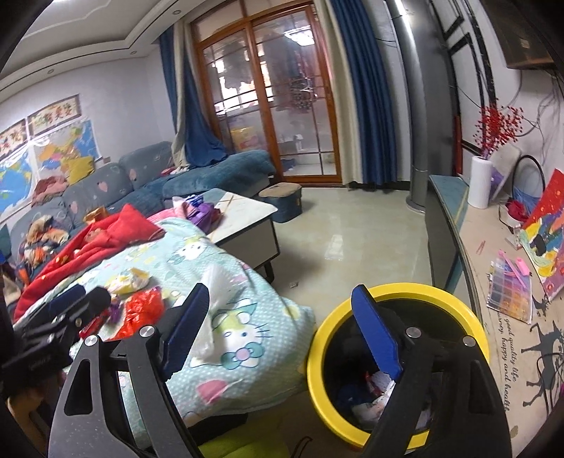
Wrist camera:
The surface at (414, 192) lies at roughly 58.5 in from the camera.
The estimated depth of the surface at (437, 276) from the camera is 28.0 in.
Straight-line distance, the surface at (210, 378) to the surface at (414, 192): 70.9 in.
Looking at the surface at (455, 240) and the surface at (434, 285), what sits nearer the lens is the surface at (455, 240).
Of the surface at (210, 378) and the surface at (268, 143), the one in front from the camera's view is the surface at (210, 378).
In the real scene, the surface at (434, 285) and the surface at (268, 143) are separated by 89.8 in, point to point.
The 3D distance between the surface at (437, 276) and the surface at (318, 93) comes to 82.4 in.
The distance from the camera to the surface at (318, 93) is 77.1 in.
